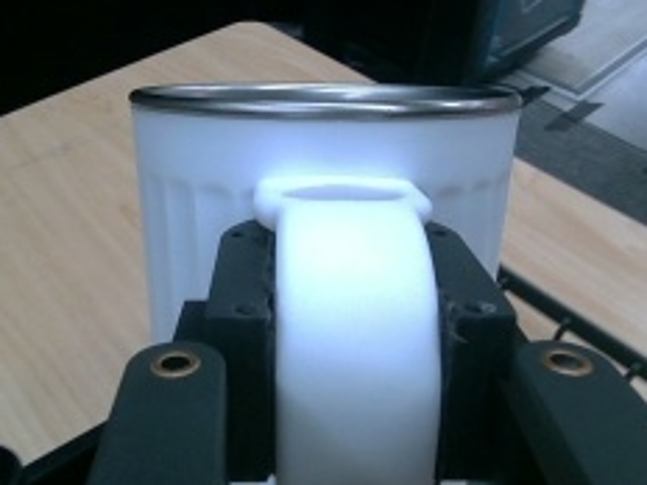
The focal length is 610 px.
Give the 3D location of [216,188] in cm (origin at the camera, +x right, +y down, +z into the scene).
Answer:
(-2.0, -1.0, 10.9)

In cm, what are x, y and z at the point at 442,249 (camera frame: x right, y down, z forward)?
(1.8, 0.1, 9.4)

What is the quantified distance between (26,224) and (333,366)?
0.376 metres

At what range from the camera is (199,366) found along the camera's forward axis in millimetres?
68

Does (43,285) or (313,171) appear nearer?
(313,171)

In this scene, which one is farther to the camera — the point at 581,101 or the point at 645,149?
the point at 581,101

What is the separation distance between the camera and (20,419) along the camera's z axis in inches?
11.74

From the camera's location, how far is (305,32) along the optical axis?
156.2 centimetres

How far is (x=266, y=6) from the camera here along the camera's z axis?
1.386m

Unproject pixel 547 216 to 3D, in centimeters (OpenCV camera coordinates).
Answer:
(15.0, -1.8, 41.6)

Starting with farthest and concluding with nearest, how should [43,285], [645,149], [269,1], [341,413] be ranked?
[645,149], [269,1], [43,285], [341,413]

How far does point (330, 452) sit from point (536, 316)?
0.991ft

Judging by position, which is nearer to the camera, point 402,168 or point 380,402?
point 380,402

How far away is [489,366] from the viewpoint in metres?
0.077

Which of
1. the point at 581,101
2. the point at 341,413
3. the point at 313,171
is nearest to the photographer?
the point at 341,413

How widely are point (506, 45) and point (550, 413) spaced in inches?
67.35

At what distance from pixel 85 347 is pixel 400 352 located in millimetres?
293

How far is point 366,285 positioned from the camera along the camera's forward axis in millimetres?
80

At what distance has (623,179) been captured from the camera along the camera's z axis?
1.458 m

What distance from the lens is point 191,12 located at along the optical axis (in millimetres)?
1189

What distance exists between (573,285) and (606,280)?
0.023 m

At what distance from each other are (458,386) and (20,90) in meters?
1.043

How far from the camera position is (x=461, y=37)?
1.438 m
